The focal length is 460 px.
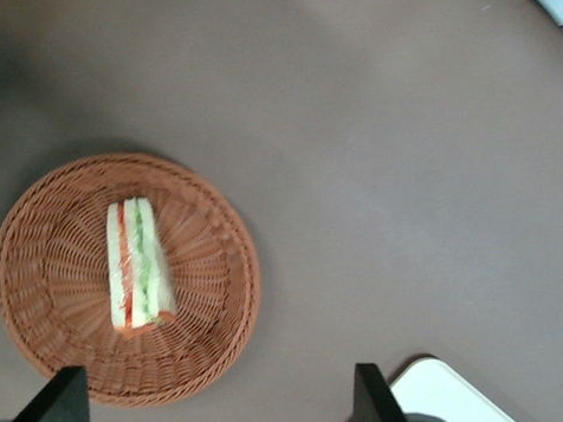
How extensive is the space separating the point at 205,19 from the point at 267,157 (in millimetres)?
169

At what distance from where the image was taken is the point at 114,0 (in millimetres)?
506

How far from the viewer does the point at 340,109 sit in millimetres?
536

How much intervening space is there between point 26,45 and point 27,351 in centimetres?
34.3

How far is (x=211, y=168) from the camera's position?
1.774 feet

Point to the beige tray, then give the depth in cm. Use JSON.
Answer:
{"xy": [447, 395], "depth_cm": 60.2}

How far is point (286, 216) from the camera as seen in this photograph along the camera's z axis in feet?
1.819

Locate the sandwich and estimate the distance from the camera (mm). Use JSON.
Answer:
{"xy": [137, 264], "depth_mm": 461}

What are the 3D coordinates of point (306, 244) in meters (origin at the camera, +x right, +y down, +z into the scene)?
(0.031, 0.041, 0.561)

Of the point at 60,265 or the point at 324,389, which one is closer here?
the point at 60,265

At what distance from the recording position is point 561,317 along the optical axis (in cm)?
59.4

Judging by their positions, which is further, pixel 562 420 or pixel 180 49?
pixel 562 420

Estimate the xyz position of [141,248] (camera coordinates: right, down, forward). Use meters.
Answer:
(-0.145, 0.039, 0.473)

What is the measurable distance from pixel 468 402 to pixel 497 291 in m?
0.157

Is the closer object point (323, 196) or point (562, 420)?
point (323, 196)

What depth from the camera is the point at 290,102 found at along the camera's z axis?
532 millimetres

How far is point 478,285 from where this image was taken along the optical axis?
58.1 centimetres

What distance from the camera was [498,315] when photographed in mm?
589

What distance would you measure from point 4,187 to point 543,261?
666 mm

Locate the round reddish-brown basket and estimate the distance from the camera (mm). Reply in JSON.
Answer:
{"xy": [43, 283], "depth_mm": 538}
